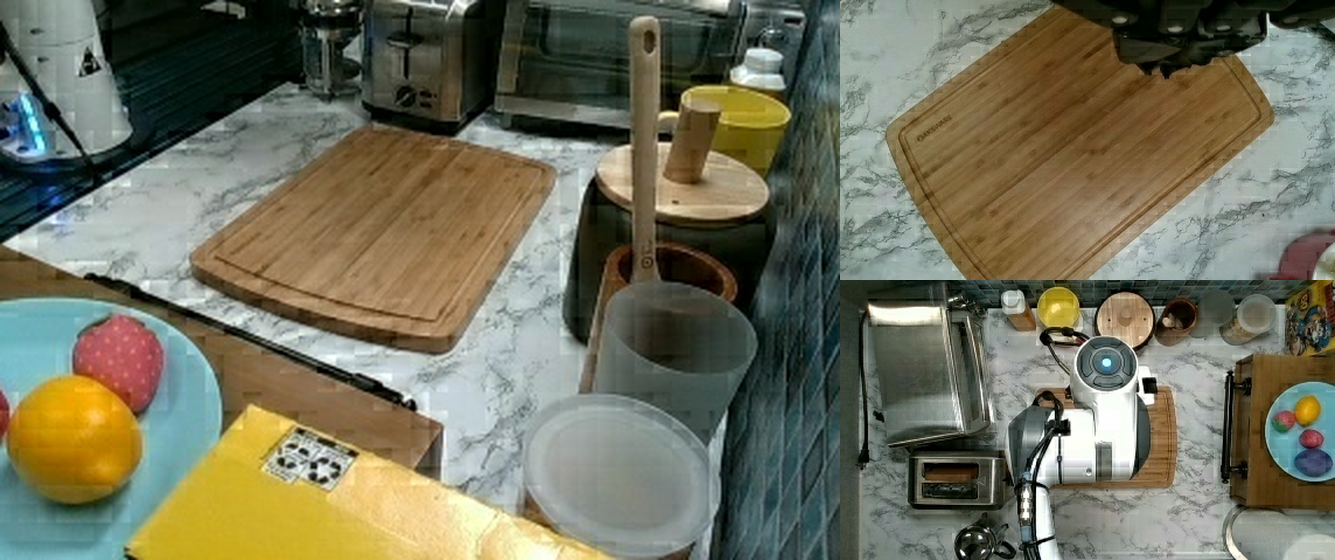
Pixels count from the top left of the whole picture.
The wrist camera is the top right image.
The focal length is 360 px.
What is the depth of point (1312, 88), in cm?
46.4
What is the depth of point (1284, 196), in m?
0.44
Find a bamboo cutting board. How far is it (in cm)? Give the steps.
Pixel: (1074, 158)
Edges: (1007, 40), (1145, 228)
Apparent size = sqrt((1145 - 1007)^2 + (228 - 40)^2) = 233 px
Actual size: about 29.5 cm
Distance = focal length * actual size / apparent size = 360 * 29.5 / 233 = 45.6 cm
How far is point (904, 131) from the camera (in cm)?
45.4
